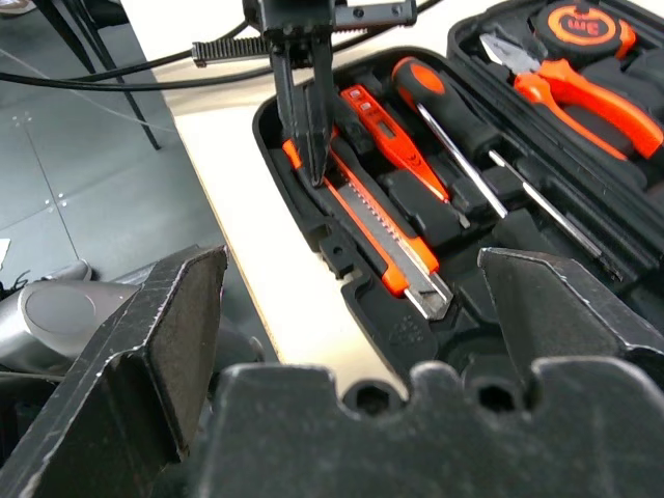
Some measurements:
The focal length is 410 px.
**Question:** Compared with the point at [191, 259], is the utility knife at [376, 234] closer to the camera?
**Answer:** No.

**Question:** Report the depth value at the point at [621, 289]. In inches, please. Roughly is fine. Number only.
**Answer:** 7

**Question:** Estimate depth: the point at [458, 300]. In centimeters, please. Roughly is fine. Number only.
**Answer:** 19

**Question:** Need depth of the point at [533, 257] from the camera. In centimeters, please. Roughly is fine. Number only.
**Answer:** 8

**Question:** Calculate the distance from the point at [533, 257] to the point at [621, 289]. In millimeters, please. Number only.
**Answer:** 146

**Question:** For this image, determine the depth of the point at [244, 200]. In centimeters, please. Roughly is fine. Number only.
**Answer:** 25

